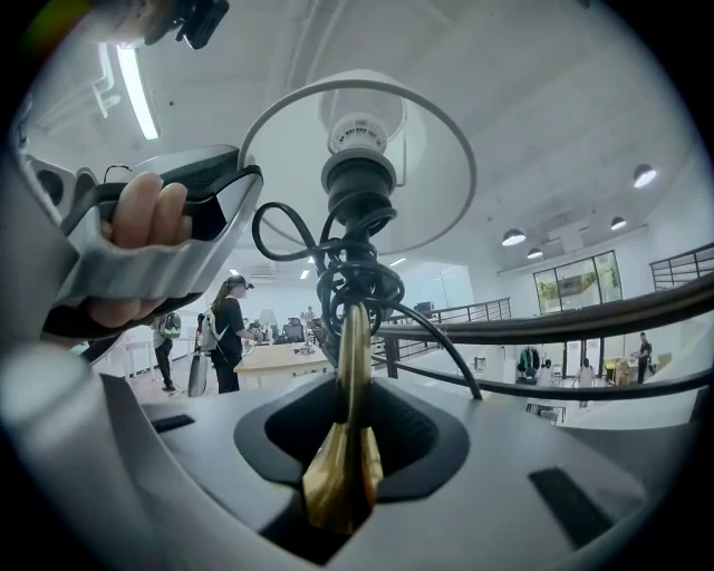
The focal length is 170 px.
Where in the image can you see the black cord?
(351, 273)

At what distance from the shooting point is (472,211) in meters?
3.182

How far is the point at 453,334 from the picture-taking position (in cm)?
55.9

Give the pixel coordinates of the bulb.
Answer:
(357, 128)

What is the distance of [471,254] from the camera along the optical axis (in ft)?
12.597

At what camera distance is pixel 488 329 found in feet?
1.467

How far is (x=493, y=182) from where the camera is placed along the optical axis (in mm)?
2426

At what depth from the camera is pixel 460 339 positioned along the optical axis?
21.14 inches

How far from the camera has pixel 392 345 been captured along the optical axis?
99.3 centimetres

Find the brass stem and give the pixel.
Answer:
(340, 468)

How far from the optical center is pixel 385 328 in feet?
3.291
